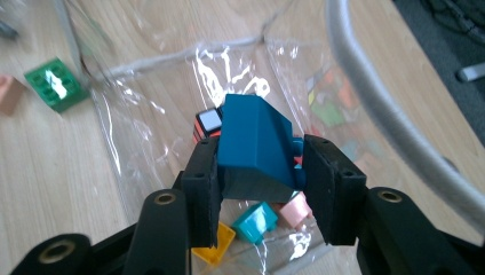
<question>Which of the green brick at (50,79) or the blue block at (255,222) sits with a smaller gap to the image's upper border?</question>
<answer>the green brick</answer>
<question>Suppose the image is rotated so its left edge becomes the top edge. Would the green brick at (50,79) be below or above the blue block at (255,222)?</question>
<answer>above</answer>
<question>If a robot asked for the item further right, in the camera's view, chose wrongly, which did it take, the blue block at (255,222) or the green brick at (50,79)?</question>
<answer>the green brick</answer>
